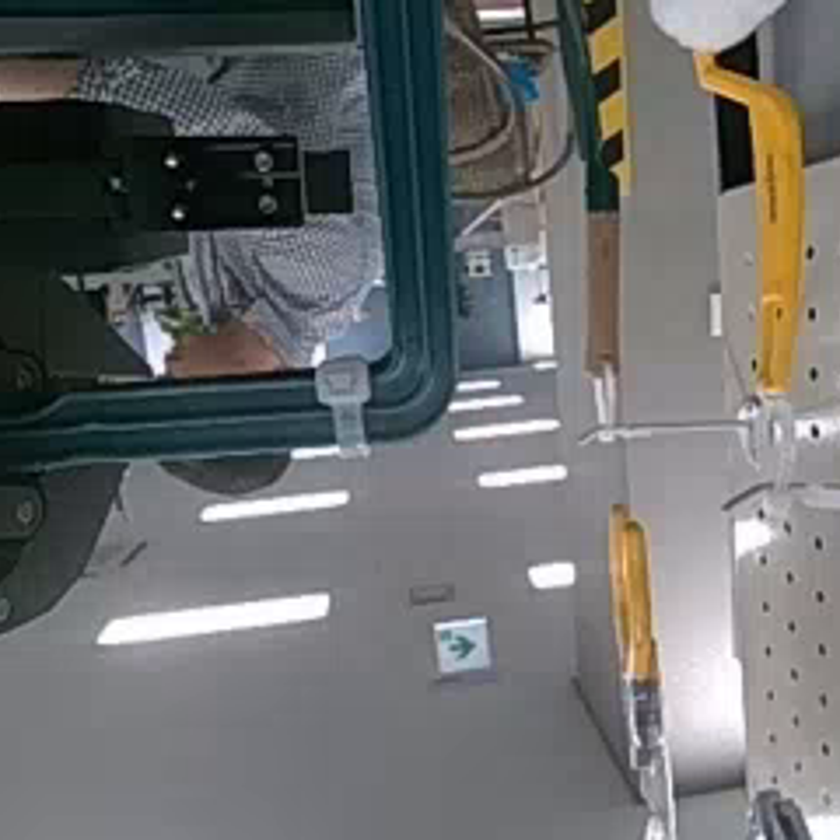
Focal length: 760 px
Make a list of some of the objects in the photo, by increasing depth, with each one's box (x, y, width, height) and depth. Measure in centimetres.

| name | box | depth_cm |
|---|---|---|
| yellow handled tool | [696, 52, 109, 344] | 22.8 |
| brown handled tool | [584, 210, 36, 168] | 40.3 |
| yellow handled tool | [609, 504, 53, 178] | 41.5 |
| green exit sign | [434, 616, 60, 63] | 350.0 |

